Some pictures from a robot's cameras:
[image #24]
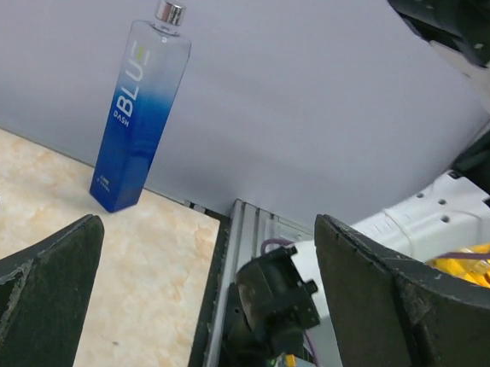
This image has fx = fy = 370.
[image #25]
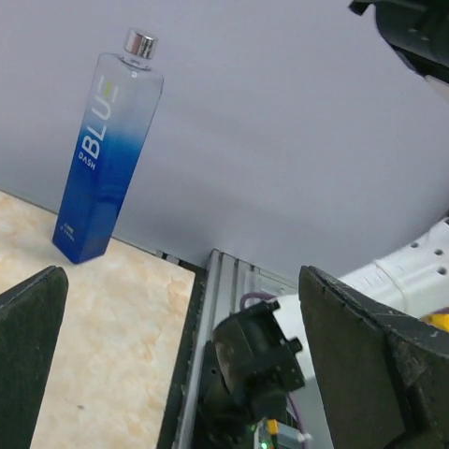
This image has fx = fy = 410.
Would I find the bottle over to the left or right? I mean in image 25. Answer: Left.
